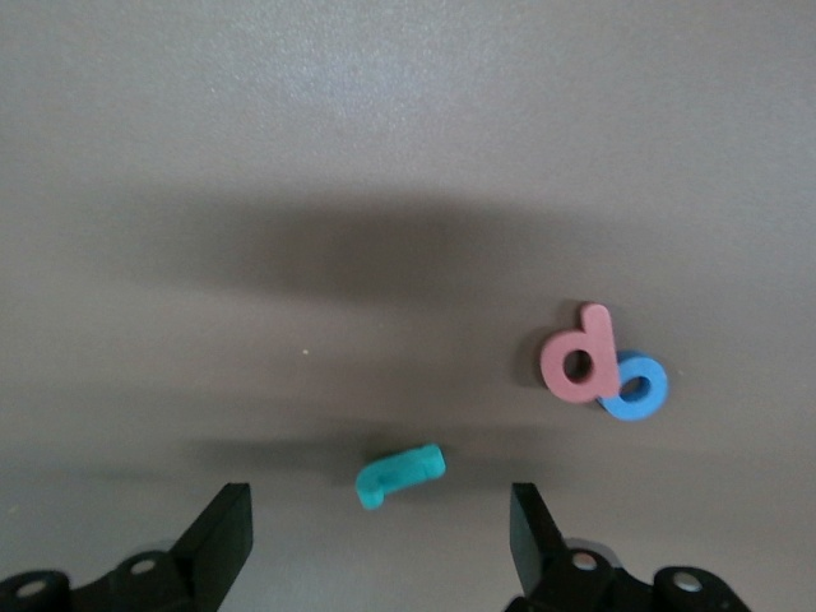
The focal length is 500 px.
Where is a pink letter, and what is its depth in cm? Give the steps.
Pixel: (602, 383)
Opposite edges: (540, 359), (615, 348)
Size in pixels = sqrt((615 - 540)^2 + (359 - 348)^2) = 76 px
True size ≈ 2.5 cm
Distance from the camera = focal length * true size / size in pixels = 500 * 2.5 / 76 = 16.4 cm
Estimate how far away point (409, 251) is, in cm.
15.9
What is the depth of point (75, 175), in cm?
14.5
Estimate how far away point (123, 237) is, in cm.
15.1
